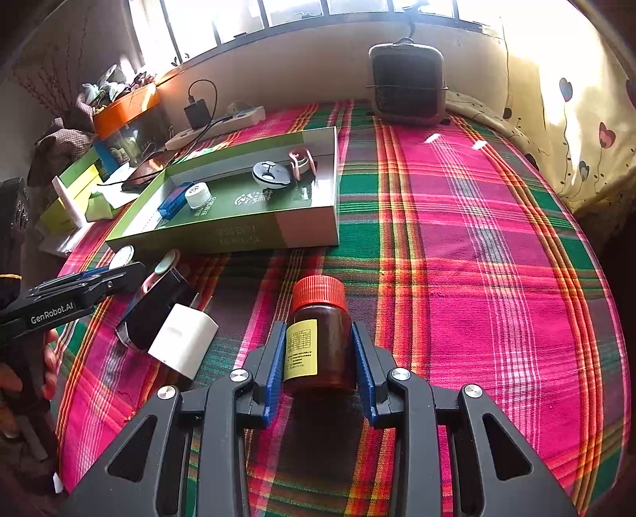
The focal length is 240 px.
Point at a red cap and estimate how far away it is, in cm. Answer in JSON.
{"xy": [312, 289], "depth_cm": 11.4}
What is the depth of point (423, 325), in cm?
12.3
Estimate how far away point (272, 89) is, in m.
0.470
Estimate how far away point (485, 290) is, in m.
0.127
